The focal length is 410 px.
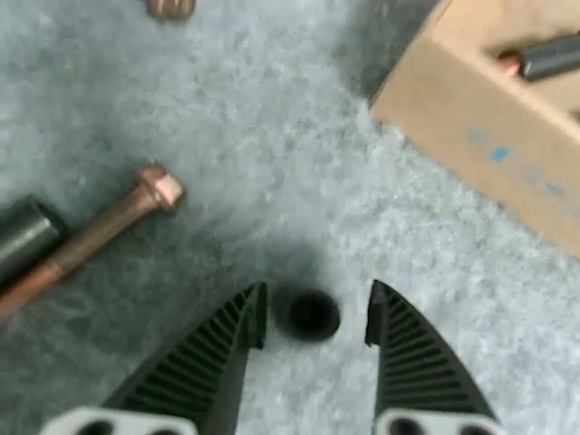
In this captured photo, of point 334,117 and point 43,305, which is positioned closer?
point 43,305

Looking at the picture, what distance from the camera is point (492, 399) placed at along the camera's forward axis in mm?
142

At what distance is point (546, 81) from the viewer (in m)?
0.180

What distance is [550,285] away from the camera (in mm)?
156

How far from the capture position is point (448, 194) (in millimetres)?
159

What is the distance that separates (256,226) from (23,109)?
0.090 metres

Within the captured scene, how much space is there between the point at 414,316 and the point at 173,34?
13.4 centimetres

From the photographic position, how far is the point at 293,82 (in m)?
0.160

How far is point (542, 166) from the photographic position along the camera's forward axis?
0.429 ft

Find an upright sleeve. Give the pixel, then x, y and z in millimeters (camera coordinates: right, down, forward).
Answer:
[312, 316], at (4, 33, 136)

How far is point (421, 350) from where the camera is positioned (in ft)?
0.312

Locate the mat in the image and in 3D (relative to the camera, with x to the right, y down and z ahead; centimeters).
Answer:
(271, 137), at (-1.1, -3.0, 15.3)

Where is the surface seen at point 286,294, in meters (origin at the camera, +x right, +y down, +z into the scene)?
(-0.005, 0.026, 0.140)

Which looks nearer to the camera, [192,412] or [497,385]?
[192,412]

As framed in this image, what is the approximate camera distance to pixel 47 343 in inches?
4.94

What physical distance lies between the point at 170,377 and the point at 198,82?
11.0 centimetres

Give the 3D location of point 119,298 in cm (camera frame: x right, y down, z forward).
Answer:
(-5.8, 2.6, 13.1)

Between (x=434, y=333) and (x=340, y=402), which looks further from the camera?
(x=340, y=402)

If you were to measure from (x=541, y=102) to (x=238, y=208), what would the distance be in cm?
9.9
